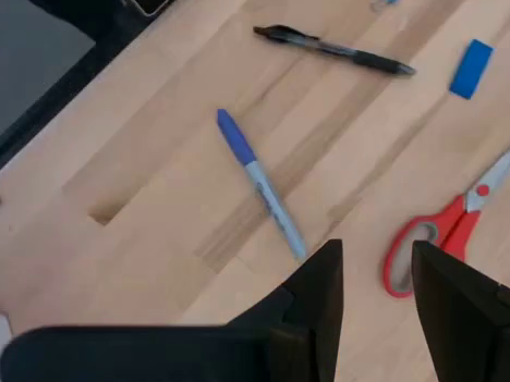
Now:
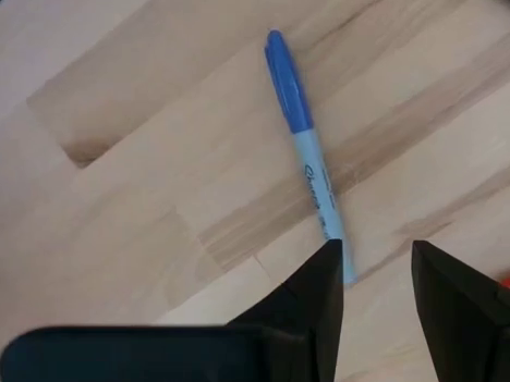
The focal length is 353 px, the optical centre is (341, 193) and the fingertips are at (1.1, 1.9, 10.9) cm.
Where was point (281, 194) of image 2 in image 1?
[244, 209]
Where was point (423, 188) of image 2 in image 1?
[336, 182]
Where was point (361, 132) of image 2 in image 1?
[287, 157]
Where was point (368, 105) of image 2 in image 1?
[288, 139]
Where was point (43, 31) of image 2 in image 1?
[71, 139]
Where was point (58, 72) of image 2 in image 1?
[83, 163]
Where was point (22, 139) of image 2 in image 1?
[59, 215]
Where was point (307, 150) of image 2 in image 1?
[255, 173]
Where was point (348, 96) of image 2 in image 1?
[274, 137]
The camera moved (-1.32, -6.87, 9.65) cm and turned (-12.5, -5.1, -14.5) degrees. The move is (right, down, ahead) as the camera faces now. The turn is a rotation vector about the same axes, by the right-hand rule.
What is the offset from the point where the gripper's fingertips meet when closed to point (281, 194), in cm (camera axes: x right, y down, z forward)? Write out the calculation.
In image 1: (244, 209)
Lens distortion: small
Corrected for the turn = (244, 209) rotated by (12.5, 5.1, 14.5) degrees = (284, 112)
Shift in y = 112 - 194 = -82 px
Pixels from centre = 112 - 193 = -81 px
Depth = (focal length × move down - pixels from centre × move ahead) / shift = (353 × (-6.87) - (-81) × 9.65) / (-82) = (-2425.11 - (-781.65)) / (-82) = -1643.46 / (-82) = 20.0 cm
Right of the camera = (x - centre x) × depth / focal length = (281 - 341) × 20.0 / 353 = -3.4 cm
Down from the camera = (y - centre y) × depth / focal length = (194 - 193) × 20.0 / 353 = 0.1 cm
Offset = (right, down, depth) - fingertips = (-3.4, 0.1, 20.0) - (1.1, 1.9, 10.9) = (-4.5, -1.8, 9.1) cm
Is that point where the fingertips would close? no
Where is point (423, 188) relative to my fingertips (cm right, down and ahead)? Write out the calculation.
In image 1: (336, 182)
Lens distortion: small
Corrected for the turn = (336, 182) rotated by (12.5, 5.1, 14.5) degrees = (381, 107)
Shift in y = 107 - 188 = -81 px
Pixels from centre = 107 - 193 = -86 px
Depth = (focal length × move down - pixels from centre × move ahead) / shift = (353 × (-6.87) - (-86) × 9.65) / (-81) = (-2425.11 - (-829.9)) / (-81) = -1595.21 / (-81) = 19.7 cm
Right of the camera = (x - centre x) × depth / focal length = (423 - 341) × 19.7 / 353 = 4.6 cm
Down from the camera = (y - centre y) × depth / focal length = (188 - 193) × 19.7 / 353 = -0.3 cm
Offset = (right, down, depth) - fingertips = (4.6, -0.3, 19.7) - (1.1, 1.9, 10.9) = (3.5, -2.2, 8.8) cm
Is that point where the fingertips would close? no
